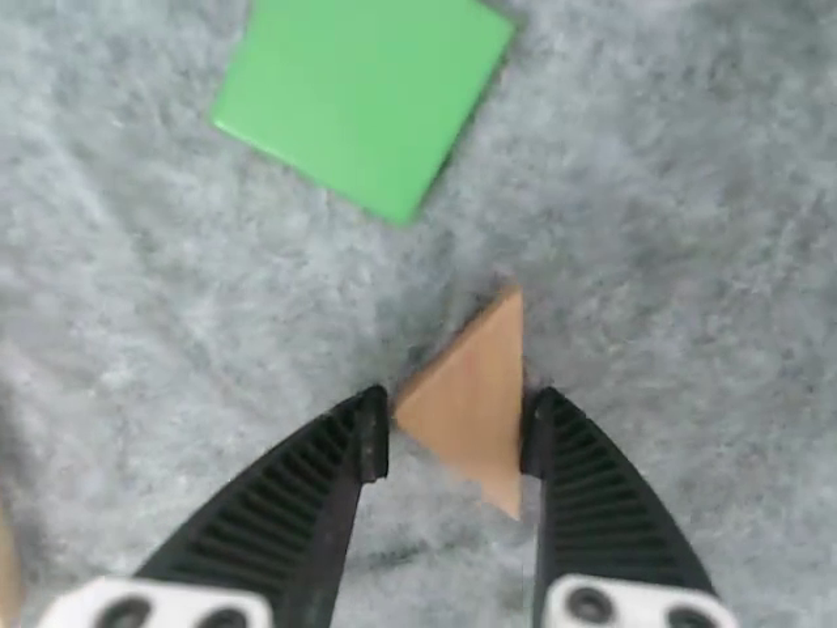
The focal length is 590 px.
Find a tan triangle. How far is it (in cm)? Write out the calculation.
Pixel: (458, 406)
Endpoints: (398, 399), (521, 402)
Size in the image = √((521 − 398)² + (402 − 399)²) = 123 px
True size ≈ 2.4 cm
Depth = focal length × true size ÷ size in the image = 590 × 2.4 ÷ 123 = 11.5 cm
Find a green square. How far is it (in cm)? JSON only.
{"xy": [356, 90], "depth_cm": 9.2}
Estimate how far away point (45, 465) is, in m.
0.123
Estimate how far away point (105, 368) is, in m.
0.116
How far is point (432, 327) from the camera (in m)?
0.116
